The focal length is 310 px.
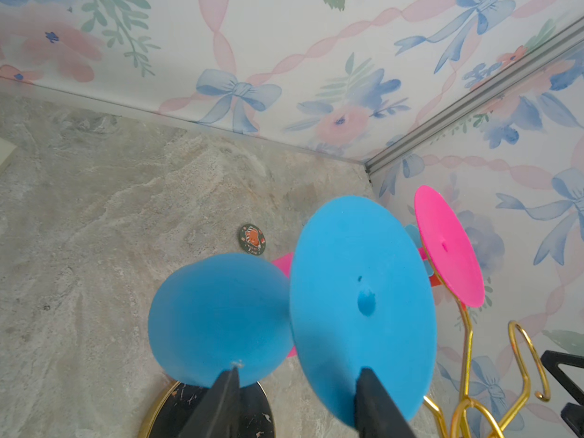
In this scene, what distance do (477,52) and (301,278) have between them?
26.58 inches

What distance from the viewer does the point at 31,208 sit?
0.32m

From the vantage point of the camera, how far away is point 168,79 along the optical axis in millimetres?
433

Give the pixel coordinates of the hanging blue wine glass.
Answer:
(360, 301)

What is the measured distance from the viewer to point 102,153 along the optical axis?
0.38m

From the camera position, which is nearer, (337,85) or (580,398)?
(580,398)

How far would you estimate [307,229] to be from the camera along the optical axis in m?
0.10

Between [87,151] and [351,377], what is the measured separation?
39.6 centimetres

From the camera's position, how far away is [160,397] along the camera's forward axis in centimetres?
32.7

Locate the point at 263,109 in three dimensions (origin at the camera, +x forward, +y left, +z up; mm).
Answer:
(552, 51, 183)

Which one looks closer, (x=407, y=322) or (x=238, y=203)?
(x=407, y=322)

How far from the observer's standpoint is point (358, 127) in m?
0.70

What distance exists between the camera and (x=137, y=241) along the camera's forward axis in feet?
1.24

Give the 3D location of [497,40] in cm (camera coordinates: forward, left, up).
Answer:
(56.5, -38.4, 31.2)

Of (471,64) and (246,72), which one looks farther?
(471,64)

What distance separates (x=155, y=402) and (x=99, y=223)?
0.19 meters

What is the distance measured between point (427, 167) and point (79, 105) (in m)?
0.74

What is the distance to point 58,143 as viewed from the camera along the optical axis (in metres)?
0.36
